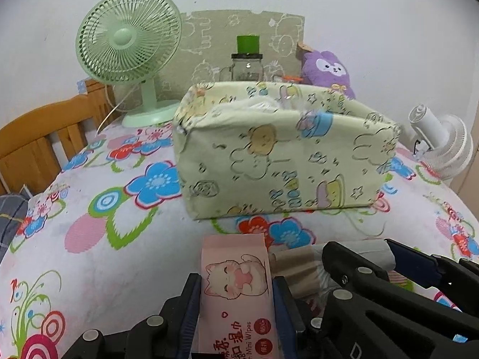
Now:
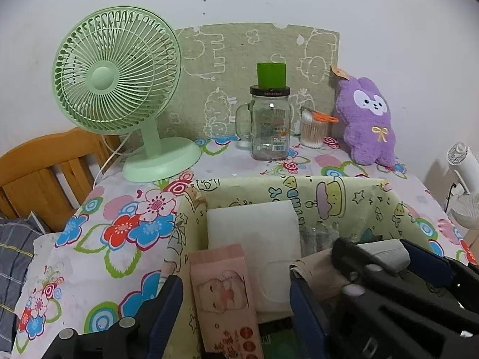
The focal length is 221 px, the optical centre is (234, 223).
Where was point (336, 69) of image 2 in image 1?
[302, 44]
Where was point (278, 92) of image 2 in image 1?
[253, 55]
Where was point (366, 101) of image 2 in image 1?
[327, 66]
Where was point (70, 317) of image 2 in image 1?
[74, 206]
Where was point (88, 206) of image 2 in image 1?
[92, 145]
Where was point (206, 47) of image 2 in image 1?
[196, 28]
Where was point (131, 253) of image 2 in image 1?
[136, 159]
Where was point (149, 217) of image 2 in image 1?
[150, 140]
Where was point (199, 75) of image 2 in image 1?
[189, 50]
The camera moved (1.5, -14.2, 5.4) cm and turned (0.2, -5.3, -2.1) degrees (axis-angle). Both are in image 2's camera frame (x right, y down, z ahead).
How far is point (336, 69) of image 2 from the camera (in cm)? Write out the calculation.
Same point in image 1: (302, 44)
Lens distortion: too large to triangulate
Depth by eye ≈ 37.7 cm
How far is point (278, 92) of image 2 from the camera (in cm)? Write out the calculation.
Same point in image 1: (253, 55)
Lens distortion: too large to triangulate
Depth by eye ≈ 32.0 cm
